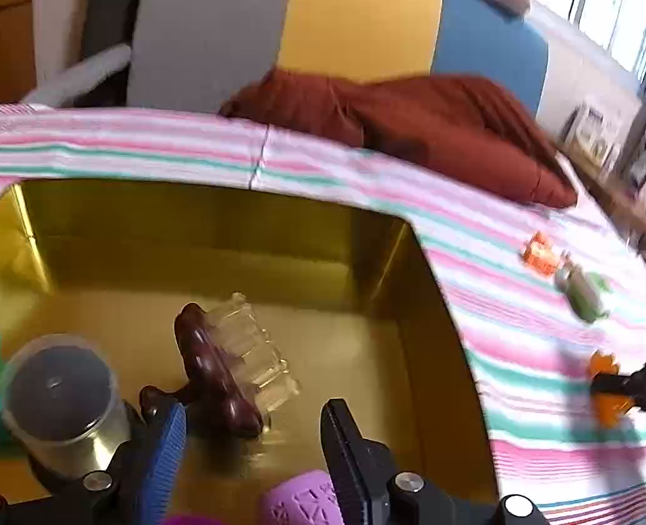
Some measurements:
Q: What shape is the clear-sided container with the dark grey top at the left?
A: A short cylinder
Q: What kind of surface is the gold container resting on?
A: It is resting on a striped cloth in pink, white and green.
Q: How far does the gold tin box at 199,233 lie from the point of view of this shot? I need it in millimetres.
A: around 245 mm
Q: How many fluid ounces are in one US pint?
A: There are 16 US fluid ounces in one US pint.
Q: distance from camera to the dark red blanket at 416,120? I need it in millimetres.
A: around 470 mm
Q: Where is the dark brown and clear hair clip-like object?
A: It is in the gold box.
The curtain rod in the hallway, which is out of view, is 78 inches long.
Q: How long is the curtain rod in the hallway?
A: The curtain rod in the hallway is 78 inches long.
